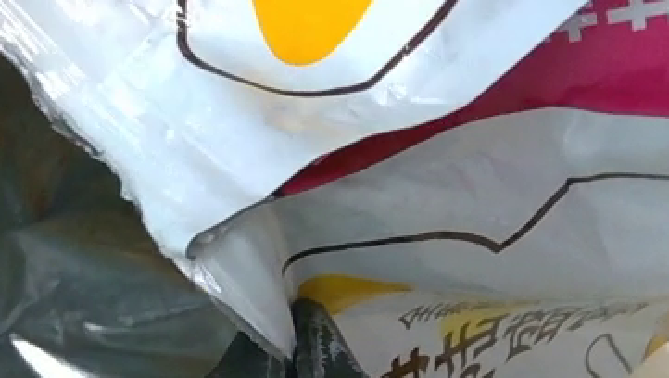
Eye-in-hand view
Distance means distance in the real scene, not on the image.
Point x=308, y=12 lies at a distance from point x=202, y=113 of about 24 millimeters.
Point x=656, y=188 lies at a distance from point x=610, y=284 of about 22 millimeters.
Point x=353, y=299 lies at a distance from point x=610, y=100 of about 62 millimeters.
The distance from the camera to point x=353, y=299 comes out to 148 millimeters.
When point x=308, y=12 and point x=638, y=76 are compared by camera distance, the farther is point x=638, y=76.
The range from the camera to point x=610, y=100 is 156 millimeters.
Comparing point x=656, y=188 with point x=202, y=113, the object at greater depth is point x=656, y=188.
